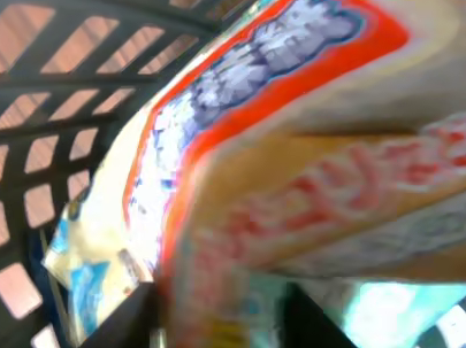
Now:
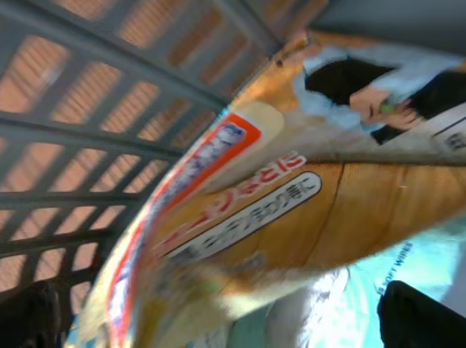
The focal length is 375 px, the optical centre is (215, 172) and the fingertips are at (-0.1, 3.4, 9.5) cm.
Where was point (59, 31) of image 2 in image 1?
out of view
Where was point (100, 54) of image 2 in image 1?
out of view
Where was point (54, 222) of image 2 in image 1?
[47, 108]
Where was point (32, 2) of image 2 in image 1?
out of view
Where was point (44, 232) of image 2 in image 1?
[34, 119]
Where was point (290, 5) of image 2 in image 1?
out of view
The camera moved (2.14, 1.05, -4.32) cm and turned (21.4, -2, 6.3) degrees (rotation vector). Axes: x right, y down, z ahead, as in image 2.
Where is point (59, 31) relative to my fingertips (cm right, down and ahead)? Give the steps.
Match in image 1: out of view, so can't triangulate
Depth ~ 10.0 cm
Right of the camera = (x - centre x) * depth / focal length = (59 - 215) * 10.0 / 375 = -4.2 cm
Down from the camera = (y - centre y) * depth / focal length = (31 - 172) * 10.0 / 375 = -3.8 cm
Offset = (right, down, depth) - fingertips = (-4.2, -3.8, 10.0) - (-0.1, 3.4, 9.5) = (-4.1, -7.2, 0.5) cm
Would the fingertips close on that exact spot? no
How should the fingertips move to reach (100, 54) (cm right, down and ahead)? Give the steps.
Match in image 1: out of view, so can't triangulate
Depth ~ 11.5 cm
Right of the camera = (x - centre x) * depth / focal length = (100 - 215) * 11.5 / 375 = -3.5 cm
Down from the camera = (y - centre y) * depth / focal length = (54 - 172) * 11.5 / 375 = -3.6 cm
Offset = (right, down, depth) - fingertips = (-3.5, -3.6, 11.5) - (-0.1, 3.4, 9.5) = (-3.4, -7.0, 2.0) cm
Would the fingertips close on that exact spot? no
